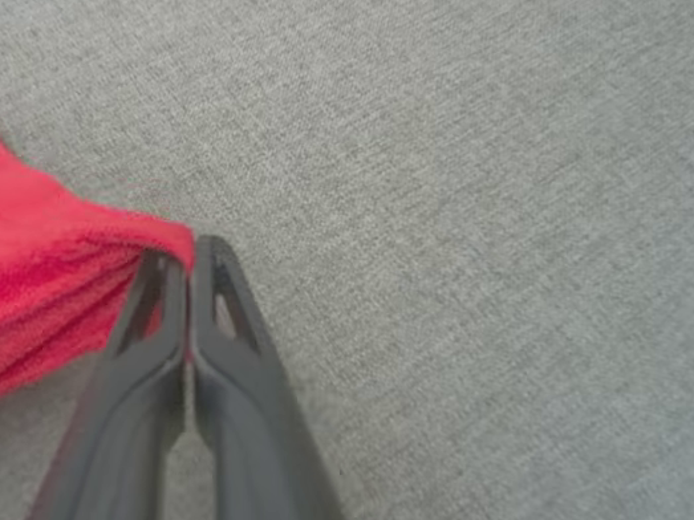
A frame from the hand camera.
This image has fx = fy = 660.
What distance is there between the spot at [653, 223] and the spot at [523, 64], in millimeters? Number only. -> 47
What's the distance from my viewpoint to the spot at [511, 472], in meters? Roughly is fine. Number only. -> 0.13
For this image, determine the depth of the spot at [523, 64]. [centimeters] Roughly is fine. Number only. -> 16
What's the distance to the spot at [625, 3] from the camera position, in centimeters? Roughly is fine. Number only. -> 17
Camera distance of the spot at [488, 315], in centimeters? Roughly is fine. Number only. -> 14
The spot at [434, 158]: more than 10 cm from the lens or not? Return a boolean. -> true
